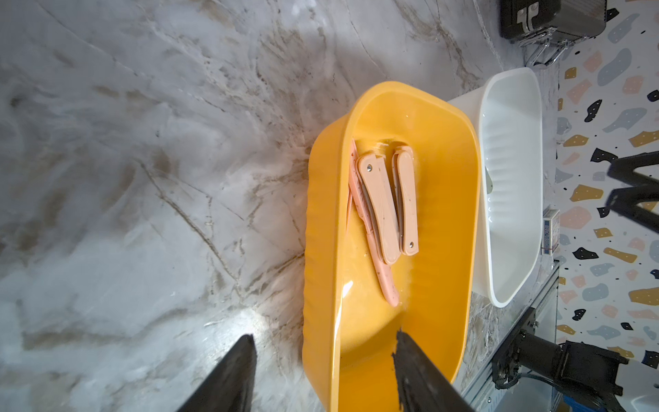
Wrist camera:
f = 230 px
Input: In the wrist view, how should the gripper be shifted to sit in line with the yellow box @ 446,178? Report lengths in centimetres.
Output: Right 12.0 cm, up 1.4 cm
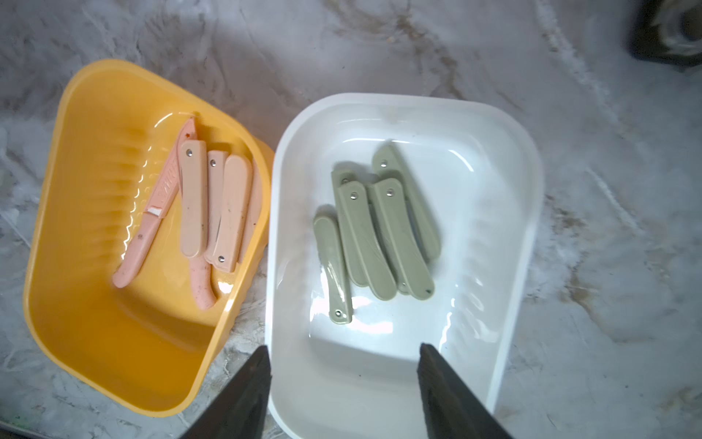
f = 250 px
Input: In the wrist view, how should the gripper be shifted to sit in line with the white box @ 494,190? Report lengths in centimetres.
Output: Right 11.6 cm, up 1.9 cm
